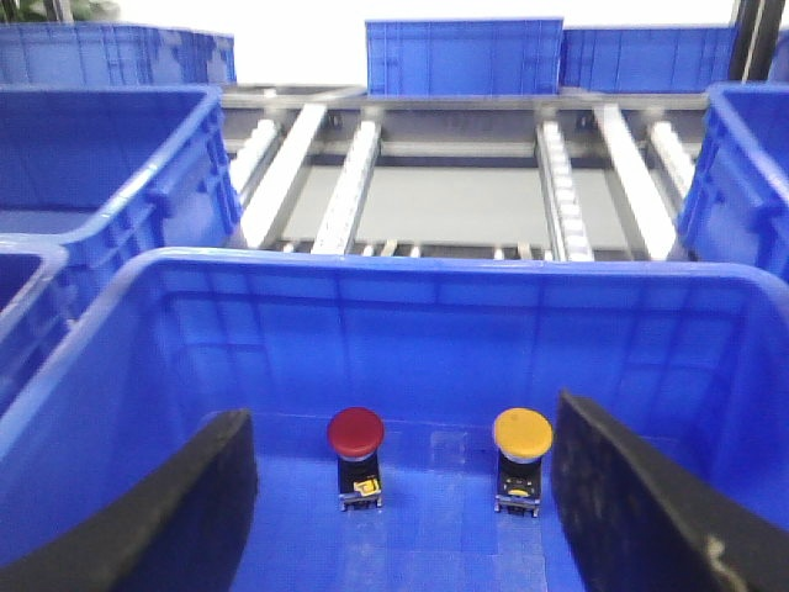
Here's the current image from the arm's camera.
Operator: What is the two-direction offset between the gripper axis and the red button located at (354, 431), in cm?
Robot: In gripper coordinates, pointing the fingers straight at the red button located at (354, 431) calls for a shift of 3 centimeters left and 17 centimeters down.
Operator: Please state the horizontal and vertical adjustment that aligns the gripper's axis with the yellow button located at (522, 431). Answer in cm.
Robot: To center the yellow button located at (522, 431) on the tool axis, the gripper moves 8 centimeters right and 16 centimeters down.
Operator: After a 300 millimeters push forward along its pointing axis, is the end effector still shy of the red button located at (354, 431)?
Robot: nope
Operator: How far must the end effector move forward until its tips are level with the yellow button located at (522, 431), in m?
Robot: 0.24 meters along the approach axis.
